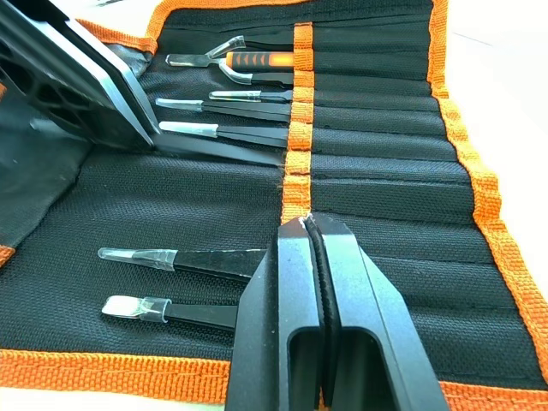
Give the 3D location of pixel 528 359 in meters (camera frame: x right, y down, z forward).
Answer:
(0.070, 0.043, 0.091)

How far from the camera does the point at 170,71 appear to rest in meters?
0.183

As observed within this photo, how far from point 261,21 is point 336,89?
0.221 feet

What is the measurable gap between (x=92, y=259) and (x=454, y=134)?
0.501 feet

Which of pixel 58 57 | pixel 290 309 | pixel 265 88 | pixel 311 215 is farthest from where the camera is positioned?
pixel 265 88

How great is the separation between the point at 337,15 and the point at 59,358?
0.205 meters

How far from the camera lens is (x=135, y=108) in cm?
13.9

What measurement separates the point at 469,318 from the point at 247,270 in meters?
0.068

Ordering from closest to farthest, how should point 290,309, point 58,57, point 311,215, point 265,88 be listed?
point 290,309 → point 311,215 → point 58,57 → point 265,88

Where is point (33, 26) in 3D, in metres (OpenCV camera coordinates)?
(-0.080, -0.059, 0.110)

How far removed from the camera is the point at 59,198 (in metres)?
0.134

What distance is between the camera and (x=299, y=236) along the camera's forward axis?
0.078 m

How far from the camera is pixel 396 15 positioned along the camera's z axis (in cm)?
18.9

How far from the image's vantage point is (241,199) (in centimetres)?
13.1

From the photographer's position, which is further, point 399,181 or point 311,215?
point 399,181

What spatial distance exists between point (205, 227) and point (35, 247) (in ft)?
0.201

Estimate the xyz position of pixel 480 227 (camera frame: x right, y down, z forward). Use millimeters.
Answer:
(74, 8, 119)

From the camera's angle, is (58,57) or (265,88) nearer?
(58,57)

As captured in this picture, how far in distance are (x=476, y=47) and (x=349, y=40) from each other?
0.068 meters

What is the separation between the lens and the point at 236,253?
0.116 m

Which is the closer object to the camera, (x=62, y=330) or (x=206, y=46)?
(x=62, y=330)

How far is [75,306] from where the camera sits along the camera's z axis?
106mm

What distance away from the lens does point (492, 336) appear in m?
0.094
